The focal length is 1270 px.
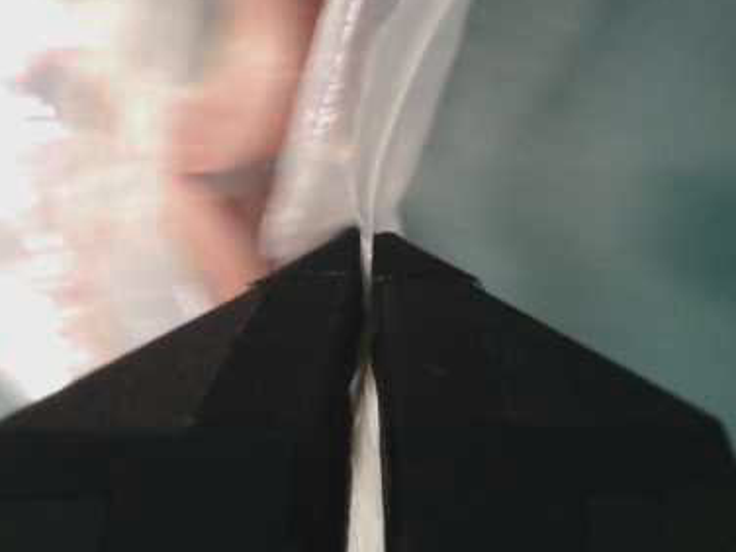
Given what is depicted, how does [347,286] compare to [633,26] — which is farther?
[633,26]

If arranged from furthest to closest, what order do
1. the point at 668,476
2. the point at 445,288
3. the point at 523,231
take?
the point at 523,231 → the point at 445,288 → the point at 668,476

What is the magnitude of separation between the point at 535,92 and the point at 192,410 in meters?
0.090

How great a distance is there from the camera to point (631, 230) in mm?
166

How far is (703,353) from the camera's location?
163 mm

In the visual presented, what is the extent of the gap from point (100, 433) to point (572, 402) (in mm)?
34

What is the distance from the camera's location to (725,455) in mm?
84

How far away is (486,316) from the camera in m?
0.117

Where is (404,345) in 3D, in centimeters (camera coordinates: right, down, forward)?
(0.3, 0.6, 11.1)

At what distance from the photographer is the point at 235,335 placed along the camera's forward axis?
113 mm

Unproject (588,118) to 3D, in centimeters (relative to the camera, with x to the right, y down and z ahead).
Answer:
(2.9, -2.1, 16.6)

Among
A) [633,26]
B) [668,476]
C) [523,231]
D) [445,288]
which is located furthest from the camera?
[523,231]

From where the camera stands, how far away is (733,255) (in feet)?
0.513

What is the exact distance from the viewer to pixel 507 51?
0.564 ft

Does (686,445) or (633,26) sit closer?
(686,445)

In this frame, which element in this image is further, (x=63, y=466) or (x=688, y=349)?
(x=688, y=349)

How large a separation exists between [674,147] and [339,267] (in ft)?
0.160

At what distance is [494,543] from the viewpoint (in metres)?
0.078

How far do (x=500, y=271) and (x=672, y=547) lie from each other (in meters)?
0.107

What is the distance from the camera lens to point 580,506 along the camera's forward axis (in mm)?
80

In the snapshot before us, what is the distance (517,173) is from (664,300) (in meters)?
0.027

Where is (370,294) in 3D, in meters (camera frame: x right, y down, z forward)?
(0.000, 0.002, 0.142)

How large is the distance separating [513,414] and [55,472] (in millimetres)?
32
